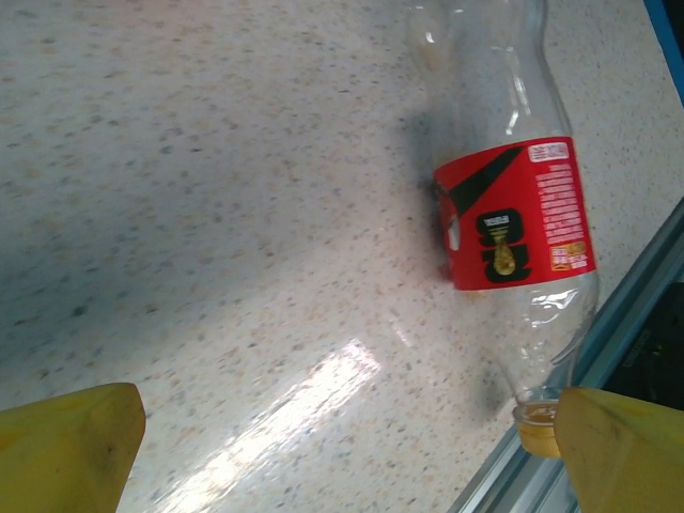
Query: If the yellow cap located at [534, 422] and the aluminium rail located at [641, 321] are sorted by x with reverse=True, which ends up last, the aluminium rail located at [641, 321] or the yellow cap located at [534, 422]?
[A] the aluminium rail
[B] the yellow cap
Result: B
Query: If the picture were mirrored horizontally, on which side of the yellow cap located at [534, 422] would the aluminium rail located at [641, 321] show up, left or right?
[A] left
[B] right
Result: A
